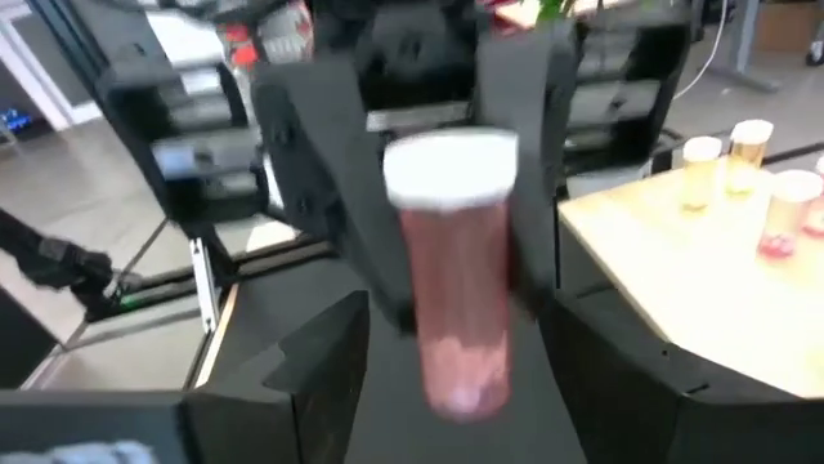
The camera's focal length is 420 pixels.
How much should the end effector move right or left, up or down, and forward or back to get to the pink bottle at 451,168 in cm? Round it.
Left: 0 centimeters, up: 4 centimeters and back: 1 centimeter
